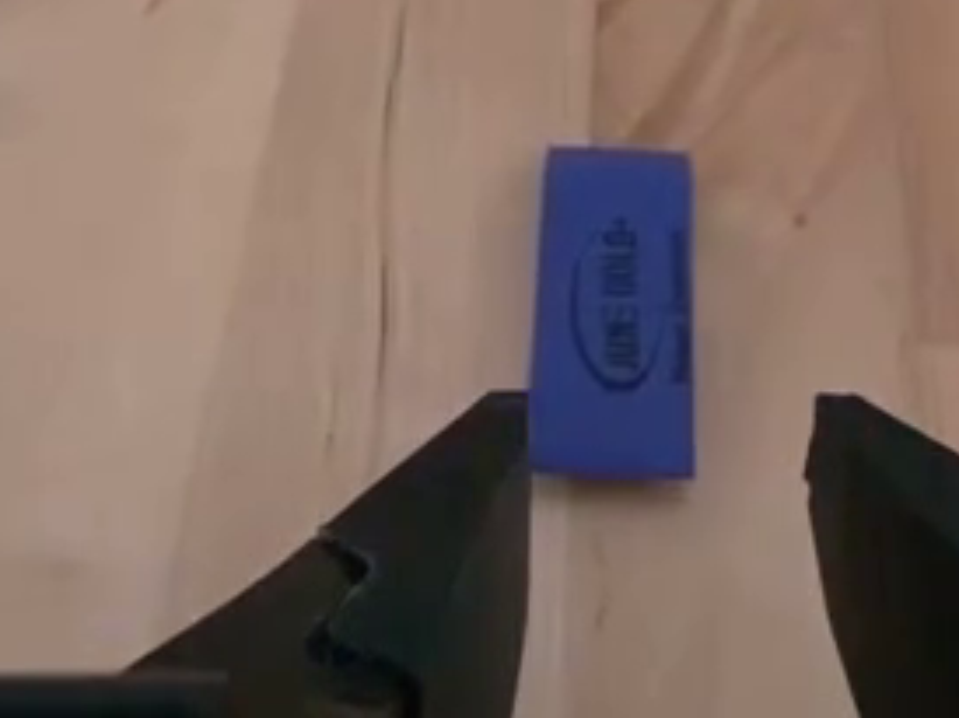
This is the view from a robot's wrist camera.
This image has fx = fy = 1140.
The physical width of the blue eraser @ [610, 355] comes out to 19 mm.
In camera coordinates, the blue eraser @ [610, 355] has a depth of 143 mm.
